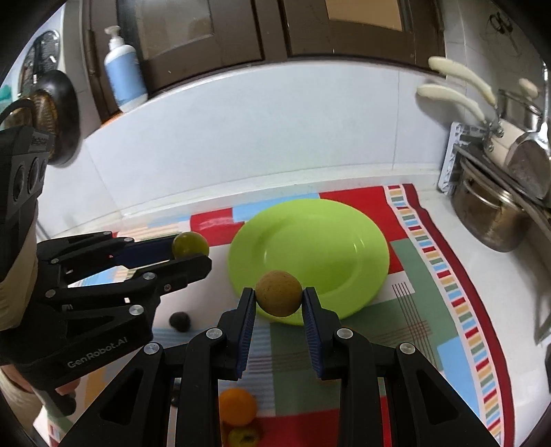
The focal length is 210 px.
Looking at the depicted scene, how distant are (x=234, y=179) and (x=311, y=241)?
17.5cm

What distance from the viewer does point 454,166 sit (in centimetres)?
30.2

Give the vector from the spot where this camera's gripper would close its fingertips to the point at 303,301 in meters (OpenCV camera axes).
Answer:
(0.012, -0.001, -0.018)

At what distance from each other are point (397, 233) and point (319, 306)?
10.49 inches

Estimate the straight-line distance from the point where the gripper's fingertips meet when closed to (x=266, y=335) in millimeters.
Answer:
120

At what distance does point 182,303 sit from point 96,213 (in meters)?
0.359

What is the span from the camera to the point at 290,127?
303 millimetres

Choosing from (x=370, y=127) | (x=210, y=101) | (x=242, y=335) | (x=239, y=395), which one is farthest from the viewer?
(x=370, y=127)

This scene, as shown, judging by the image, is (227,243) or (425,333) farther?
(227,243)

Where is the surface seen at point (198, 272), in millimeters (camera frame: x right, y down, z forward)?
(-53, 24, 132)

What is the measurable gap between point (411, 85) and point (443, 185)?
8.66 inches

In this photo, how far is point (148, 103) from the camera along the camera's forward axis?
0.801ft

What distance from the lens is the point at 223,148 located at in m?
0.320

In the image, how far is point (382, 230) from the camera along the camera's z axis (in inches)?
12.14

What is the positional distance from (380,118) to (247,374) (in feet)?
1.371

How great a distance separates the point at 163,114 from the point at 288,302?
1.106 ft

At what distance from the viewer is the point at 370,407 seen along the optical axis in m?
0.041

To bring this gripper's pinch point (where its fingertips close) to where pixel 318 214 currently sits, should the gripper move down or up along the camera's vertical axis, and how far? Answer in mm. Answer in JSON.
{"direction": "up", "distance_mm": 72}

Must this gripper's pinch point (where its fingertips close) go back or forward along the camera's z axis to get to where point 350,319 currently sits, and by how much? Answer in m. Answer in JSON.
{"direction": "forward", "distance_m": 0.090}

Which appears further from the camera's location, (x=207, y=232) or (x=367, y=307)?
(x=207, y=232)

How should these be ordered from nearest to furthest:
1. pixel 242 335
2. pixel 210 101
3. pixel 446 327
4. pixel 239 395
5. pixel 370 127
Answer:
pixel 242 335 < pixel 239 395 < pixel 446 327 < pixel 210 101 < pixel 370 127

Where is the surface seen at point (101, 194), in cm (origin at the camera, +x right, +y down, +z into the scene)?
(-39.5, -9.3, 34.2)

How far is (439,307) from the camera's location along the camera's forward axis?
0.659ft

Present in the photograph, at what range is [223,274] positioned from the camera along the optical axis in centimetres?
29.3

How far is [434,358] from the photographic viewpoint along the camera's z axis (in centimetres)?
15.9

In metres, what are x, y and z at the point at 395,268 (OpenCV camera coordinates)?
(0.159, 0.044, 0.257)
